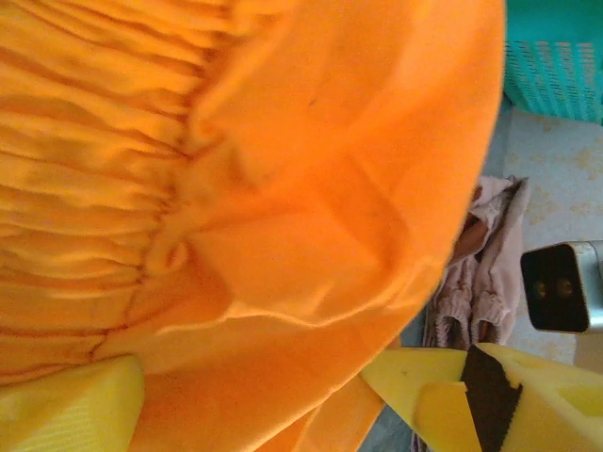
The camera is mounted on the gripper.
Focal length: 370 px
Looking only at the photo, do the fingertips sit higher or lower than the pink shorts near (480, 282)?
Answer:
lower
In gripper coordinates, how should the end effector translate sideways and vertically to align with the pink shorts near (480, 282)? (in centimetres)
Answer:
right: 16.5 cm and down: 12.3 cm
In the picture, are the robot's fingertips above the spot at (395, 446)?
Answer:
yes
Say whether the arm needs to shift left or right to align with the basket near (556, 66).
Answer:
right
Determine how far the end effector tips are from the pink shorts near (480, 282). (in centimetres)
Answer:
roughly 29.9 cm
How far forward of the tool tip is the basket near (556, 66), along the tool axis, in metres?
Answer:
roughly 0.262 m
